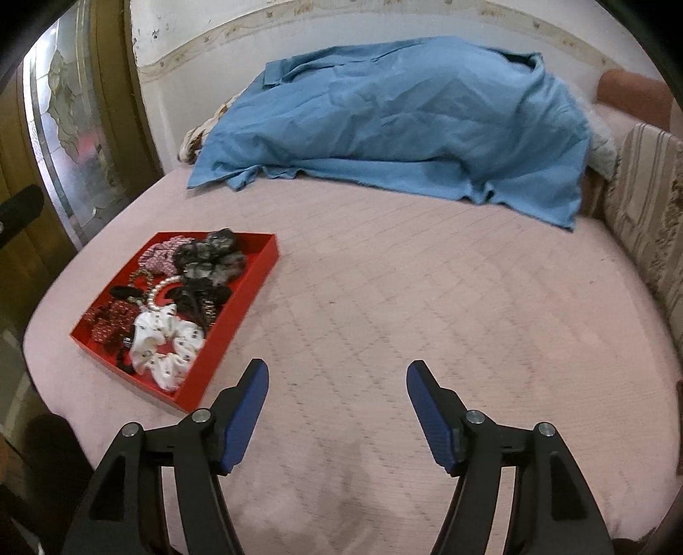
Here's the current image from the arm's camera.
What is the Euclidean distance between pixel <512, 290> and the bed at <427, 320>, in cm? Around 13.1 centimeters, point to point.
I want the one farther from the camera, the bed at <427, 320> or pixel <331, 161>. Looks like pixel <331, 161>.
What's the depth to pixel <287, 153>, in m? 0.538 meters.
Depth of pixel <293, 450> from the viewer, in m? About 0.173 meters from the camera.
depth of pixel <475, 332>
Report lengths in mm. 242 millimeters, roughly.
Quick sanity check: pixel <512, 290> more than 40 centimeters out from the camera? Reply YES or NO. NO.
